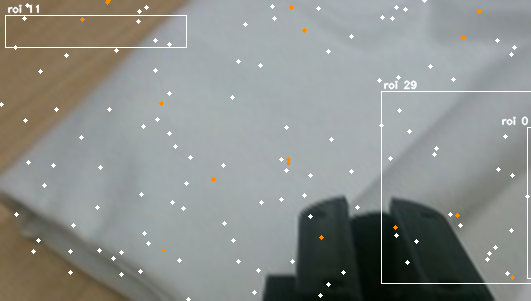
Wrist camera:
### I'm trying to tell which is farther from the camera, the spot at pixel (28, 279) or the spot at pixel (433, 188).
The spot at pixel (28, 279)

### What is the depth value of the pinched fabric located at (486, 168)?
15.8 cm

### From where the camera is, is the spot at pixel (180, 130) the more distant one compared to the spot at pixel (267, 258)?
Yes

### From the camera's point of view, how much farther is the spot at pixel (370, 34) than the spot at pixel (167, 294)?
5.6 cm

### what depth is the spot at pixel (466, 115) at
16.8 cm

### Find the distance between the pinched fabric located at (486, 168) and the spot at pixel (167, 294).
9.9 cm

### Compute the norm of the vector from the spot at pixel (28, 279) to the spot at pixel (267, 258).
7.9 cm

